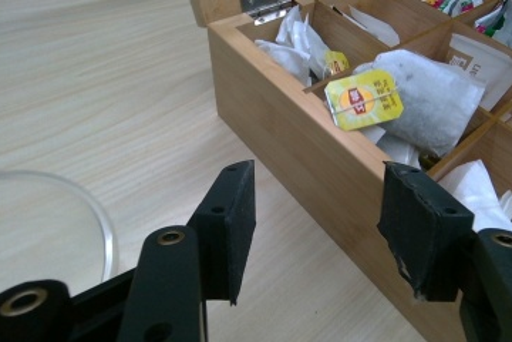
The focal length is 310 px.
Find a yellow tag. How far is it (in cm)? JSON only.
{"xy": [361, 96], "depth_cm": 14.7}
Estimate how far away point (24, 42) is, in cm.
27.7
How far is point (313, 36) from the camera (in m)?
0.198
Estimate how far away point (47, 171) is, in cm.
20.1
